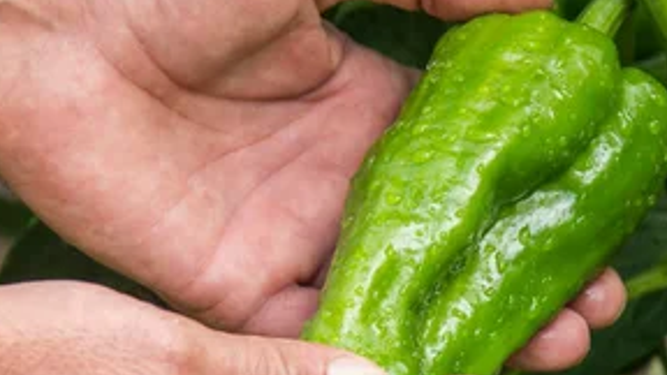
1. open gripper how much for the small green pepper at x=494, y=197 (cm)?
I'd put it at 6.3 centimeters.
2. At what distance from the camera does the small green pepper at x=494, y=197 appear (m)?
It's roughly 0.719 meters from the lens.
